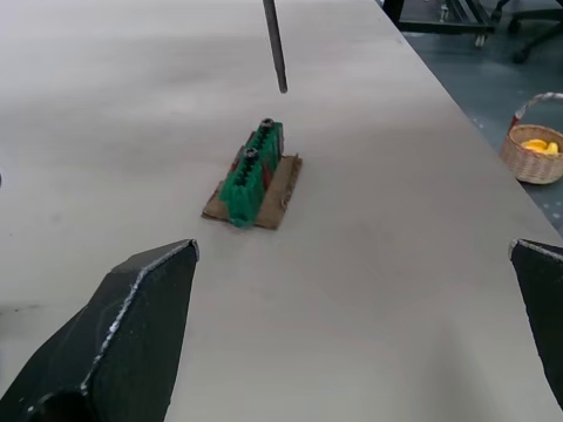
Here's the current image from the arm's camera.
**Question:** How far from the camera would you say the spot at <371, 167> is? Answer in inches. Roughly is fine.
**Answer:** 7 in

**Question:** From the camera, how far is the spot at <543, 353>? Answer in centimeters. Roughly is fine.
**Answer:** 8 cm

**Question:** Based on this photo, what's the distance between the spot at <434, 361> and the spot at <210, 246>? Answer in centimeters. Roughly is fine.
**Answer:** 8 cm

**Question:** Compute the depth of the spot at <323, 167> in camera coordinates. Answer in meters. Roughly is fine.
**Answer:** 0.18 m

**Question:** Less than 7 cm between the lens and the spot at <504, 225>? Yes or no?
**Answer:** No

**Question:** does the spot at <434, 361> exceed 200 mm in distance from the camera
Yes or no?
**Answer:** No

